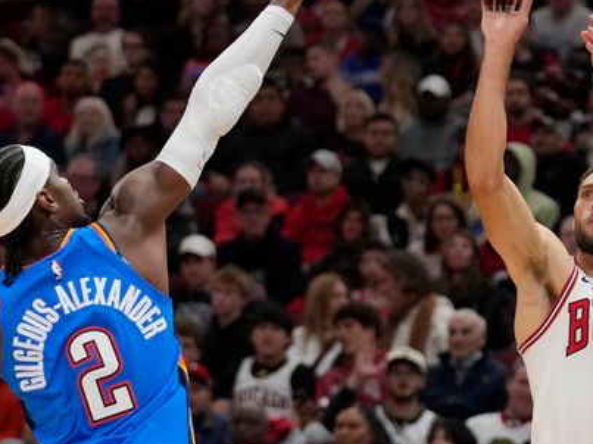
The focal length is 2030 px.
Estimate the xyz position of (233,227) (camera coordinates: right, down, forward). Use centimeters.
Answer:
(-47, 4, 1498)

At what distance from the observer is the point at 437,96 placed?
611 inches

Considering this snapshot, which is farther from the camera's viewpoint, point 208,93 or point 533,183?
point 533,183

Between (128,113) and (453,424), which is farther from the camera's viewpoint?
(128,113)

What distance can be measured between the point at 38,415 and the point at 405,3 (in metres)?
10.7

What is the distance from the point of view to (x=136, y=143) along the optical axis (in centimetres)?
1585

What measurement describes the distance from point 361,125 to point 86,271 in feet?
31.4

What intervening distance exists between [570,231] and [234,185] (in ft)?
11.7

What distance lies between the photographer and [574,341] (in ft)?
22.3

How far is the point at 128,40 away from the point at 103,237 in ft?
37.9

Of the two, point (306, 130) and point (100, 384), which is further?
point (306, 130)

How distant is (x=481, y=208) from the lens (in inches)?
272

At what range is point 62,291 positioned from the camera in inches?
238

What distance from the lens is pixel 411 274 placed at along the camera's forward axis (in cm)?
1281

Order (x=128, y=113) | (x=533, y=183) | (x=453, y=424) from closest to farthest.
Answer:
1. (x=453, y=424)
2. (x=533, y=183)
3. (x=128, y=113)

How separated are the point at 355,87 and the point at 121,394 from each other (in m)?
10.8

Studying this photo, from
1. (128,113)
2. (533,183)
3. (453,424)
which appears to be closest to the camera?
(453,424)

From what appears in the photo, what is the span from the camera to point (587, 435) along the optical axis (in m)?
6.69

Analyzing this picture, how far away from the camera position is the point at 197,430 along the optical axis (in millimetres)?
11842

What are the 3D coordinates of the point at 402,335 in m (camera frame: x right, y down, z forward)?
(0.66, 0.72, 12.77)

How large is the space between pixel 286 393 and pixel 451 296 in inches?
53.4

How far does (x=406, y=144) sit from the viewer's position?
51.4ft

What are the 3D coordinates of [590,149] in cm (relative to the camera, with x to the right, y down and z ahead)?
(212, -53, 1472)
